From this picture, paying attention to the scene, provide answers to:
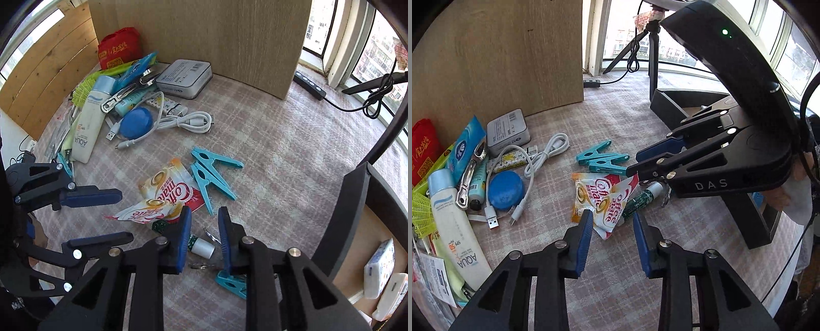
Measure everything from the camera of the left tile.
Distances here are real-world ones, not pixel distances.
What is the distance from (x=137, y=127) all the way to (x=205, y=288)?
205 mm

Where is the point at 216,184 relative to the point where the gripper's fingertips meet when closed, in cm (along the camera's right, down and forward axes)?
(1.0, -2.3, 1.8)

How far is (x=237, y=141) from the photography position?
0.172 metres

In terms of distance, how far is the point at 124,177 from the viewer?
0.179 metres

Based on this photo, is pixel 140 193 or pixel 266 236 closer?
pixel 266 236

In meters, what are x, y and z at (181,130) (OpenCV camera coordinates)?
(-0.029, -0.048, 0.188)

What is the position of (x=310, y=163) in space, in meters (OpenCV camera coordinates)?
(0.121, -0.007, 0.149)

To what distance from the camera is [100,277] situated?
0.047 m

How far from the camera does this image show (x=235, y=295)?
0.118 meters

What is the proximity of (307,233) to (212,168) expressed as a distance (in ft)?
0.404

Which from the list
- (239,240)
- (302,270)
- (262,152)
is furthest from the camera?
(262,152)

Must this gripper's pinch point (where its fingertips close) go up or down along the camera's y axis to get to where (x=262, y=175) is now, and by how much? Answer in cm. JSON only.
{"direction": "up", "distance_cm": 3.1}

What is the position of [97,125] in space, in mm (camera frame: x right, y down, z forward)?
(-162, -67, 192)

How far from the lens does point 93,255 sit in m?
0.079

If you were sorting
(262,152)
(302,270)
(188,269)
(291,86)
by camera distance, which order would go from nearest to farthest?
(302,270)
(188,269)
(262,152)
(291,86)

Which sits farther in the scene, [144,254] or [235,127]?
[235,127]

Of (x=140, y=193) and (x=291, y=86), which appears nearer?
(x=140, y=193)

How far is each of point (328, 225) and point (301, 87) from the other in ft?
0.666

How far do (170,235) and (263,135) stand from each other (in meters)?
0.146

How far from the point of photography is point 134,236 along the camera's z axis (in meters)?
0.153

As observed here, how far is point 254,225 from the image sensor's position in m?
0.140

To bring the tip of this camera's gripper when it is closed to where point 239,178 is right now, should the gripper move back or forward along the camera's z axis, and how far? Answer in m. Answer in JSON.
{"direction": "forward", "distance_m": 0.029}

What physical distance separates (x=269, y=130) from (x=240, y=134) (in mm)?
36

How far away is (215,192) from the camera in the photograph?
15.7cm

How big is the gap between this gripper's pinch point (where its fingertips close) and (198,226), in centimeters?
2.8

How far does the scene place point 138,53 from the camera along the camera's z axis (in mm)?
238

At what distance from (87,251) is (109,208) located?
0.098m
